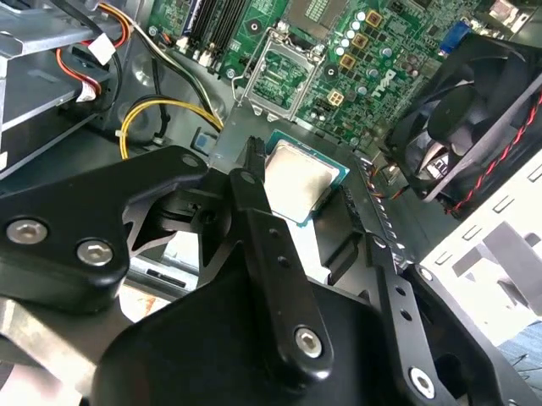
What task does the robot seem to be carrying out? It seems to be installing or removing a processor on a computer's motherboard.
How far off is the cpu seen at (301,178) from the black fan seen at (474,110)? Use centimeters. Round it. 12
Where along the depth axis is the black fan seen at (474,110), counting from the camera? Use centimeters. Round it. 19
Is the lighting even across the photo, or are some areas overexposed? Some areas are overexposed, such as the bright white patches toward the lower right.
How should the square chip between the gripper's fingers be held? Gently by its edges, without touching the contacts
